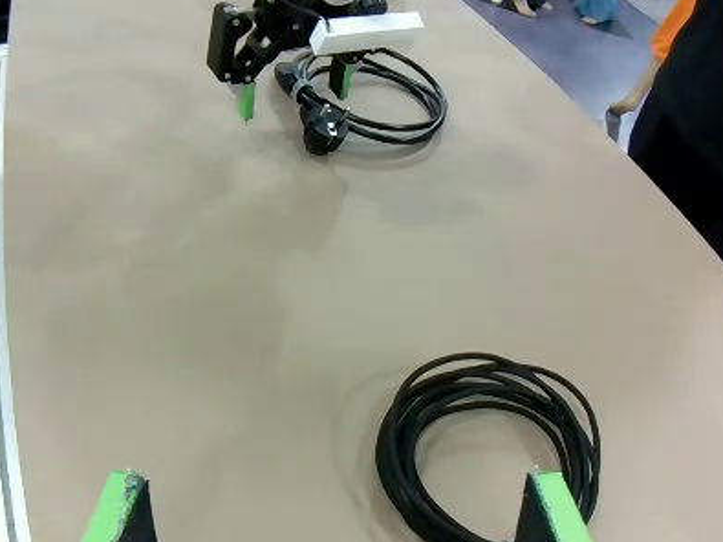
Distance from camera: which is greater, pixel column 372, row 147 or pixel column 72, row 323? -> pixel column 372, row 147
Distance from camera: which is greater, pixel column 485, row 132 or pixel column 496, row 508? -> pixel column 485, row 132
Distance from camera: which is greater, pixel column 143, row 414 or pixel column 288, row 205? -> pixel column 288, row 205
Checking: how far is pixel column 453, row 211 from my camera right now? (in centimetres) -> roughly 54.6 cm
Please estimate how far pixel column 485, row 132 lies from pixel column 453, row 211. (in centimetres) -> roughly 13.6 cm
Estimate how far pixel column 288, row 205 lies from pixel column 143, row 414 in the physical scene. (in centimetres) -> roughly 21.3 cm
